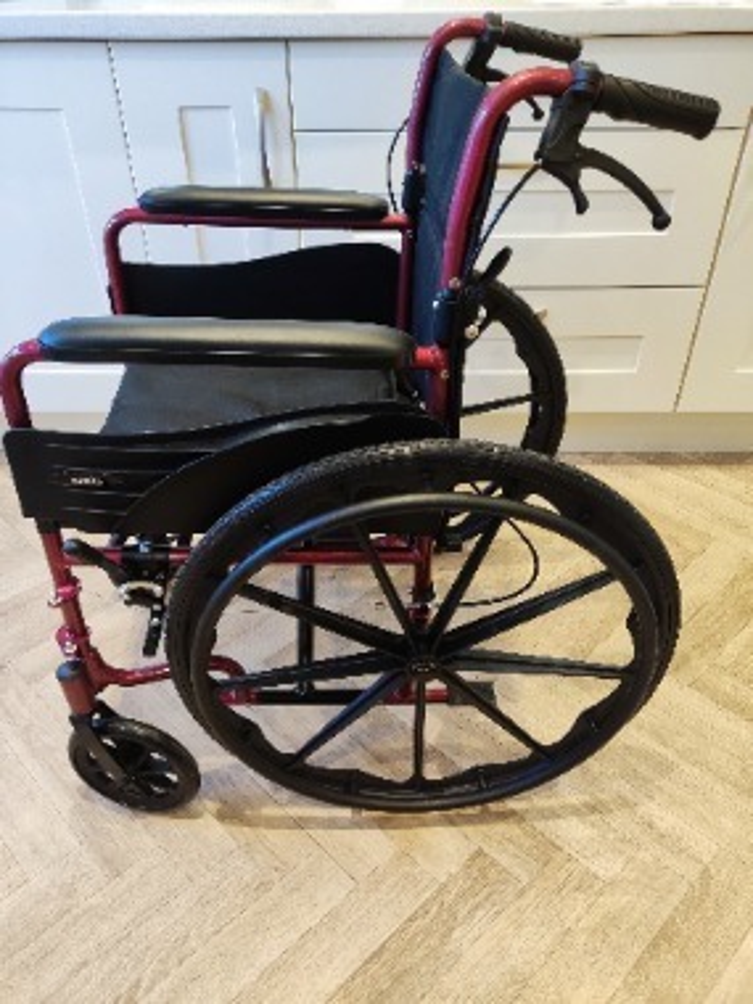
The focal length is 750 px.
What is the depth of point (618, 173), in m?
0.621
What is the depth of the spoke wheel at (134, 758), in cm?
104.6
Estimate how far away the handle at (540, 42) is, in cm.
94.4
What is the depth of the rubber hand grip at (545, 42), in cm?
94.4
